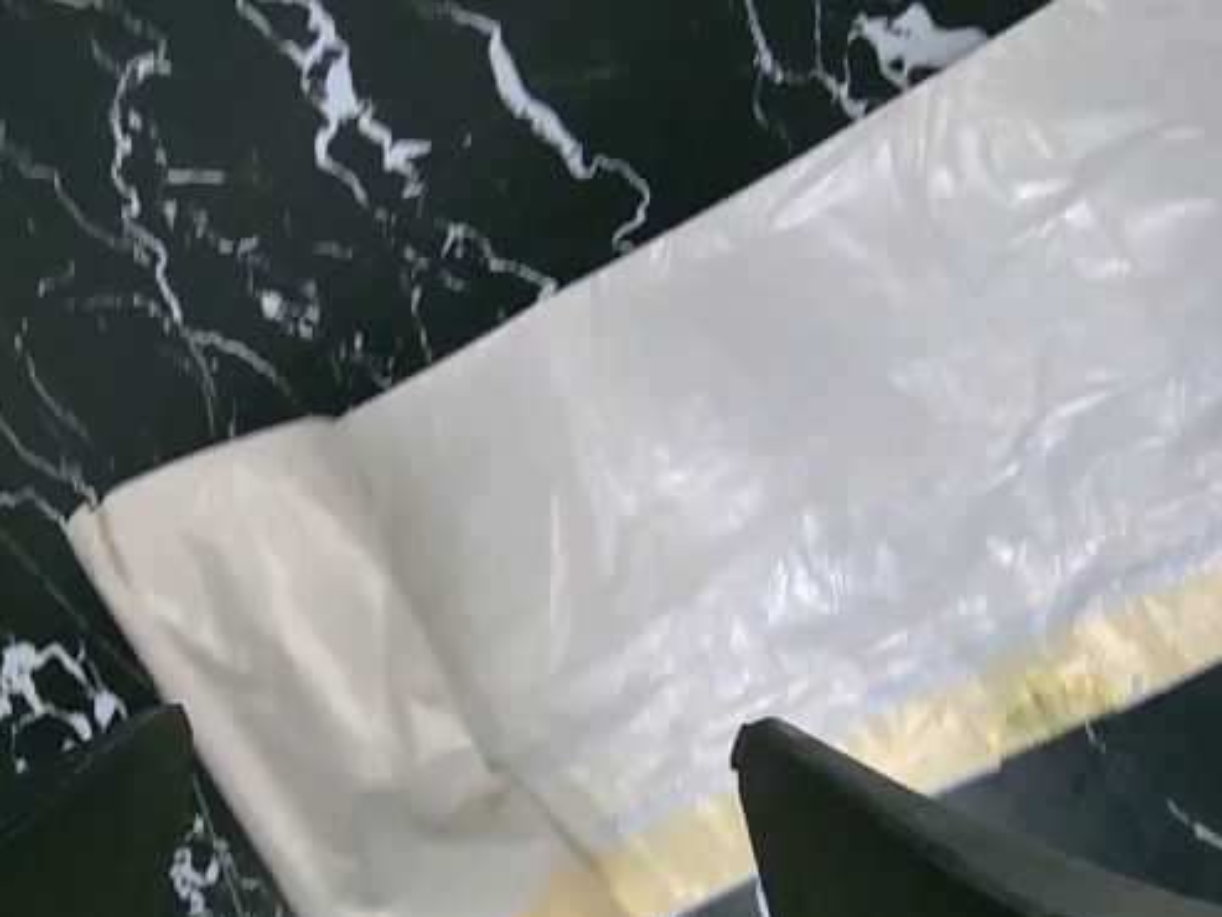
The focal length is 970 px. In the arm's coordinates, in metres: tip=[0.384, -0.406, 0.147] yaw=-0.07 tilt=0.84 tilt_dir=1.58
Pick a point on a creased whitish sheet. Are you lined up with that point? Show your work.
Creased whitish sheet: pixel (886, 459)
Going straight down, the gripper lands at: (504, 659)
Error right in the picture ≈ 0.105 m
Error up in the picture ≈ 0.058 m
Picture right, in the arm's axes = (cos(yaw), sin(yaw)) = (cos(-0.07), sin(-0.07)) = (0.998, -0.070)
Picture up, in the arm's axes = (-sin(yaw), cos(yaw)) = (0.070, 0.998)
Move = error right * picture right + error up * picture up = 0.105 * (0.998, -0.070) + 0.058 * (0.070, 0.998) = (0.109, 0.051) m
New position = tip + move = (0.384, -0.406) + (0.109, 0.051) = (0.493, -0.355) m
Length of the move = sqrt(0.109^2 + 0.051^2) = 0.120 m
Lined up (within 0.02 m)? 0.120 >= 0.02, so no
